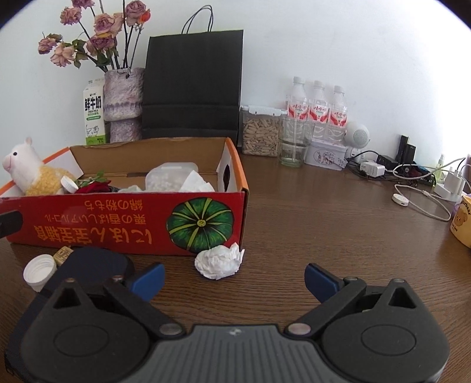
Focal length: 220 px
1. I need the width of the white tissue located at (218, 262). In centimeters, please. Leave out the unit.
2.7
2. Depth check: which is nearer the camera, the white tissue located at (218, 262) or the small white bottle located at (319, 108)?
white tissue
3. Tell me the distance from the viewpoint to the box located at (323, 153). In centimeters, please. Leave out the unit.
50.4
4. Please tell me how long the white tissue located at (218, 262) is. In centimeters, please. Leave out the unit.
4.4
